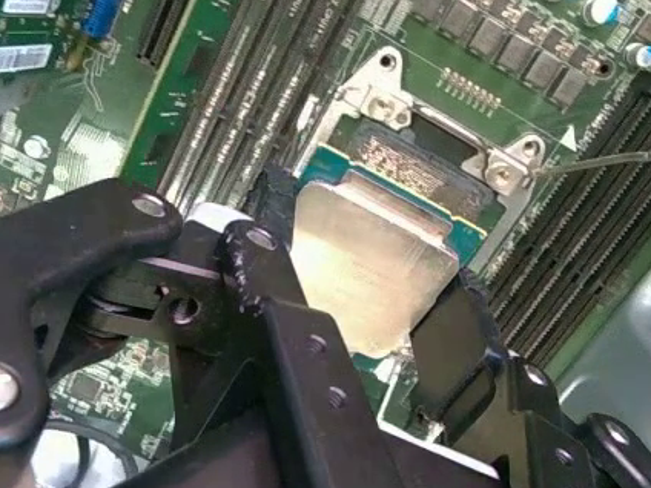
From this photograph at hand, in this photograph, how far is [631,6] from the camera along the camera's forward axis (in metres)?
0.191

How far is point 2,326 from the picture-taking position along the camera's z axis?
0.066 metres

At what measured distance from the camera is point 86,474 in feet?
0.914

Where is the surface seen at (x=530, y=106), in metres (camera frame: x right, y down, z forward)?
(0.067, -0.045, 0.202)

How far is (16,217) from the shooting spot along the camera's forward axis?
84mm

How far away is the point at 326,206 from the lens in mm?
136

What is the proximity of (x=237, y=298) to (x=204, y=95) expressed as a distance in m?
0.124

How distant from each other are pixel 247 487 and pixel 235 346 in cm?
3.0

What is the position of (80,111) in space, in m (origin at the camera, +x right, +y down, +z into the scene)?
(-0.083, -0.045, 0.210)

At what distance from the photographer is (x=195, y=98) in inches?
7.96

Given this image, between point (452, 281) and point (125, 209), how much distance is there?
0.261 ft

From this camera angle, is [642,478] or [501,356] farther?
[501,356]

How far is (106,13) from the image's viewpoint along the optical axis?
0.634 ft

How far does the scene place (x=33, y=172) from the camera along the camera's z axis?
218 mm

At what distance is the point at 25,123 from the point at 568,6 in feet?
0.599

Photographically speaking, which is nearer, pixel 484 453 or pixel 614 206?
pixel 484 453

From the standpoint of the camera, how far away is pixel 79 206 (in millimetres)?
94

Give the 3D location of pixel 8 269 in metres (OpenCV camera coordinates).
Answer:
(-0.039, 0.003, 0.074)

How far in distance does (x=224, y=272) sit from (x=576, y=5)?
15.1cm

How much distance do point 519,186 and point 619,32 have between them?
0.181 feet

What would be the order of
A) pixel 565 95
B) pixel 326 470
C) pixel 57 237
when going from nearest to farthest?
pixel 326 470 < pixel 57 237 < pixel 565 95

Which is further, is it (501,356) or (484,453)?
(501,356)

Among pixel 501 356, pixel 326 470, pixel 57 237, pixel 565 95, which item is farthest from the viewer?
pixel 565 95
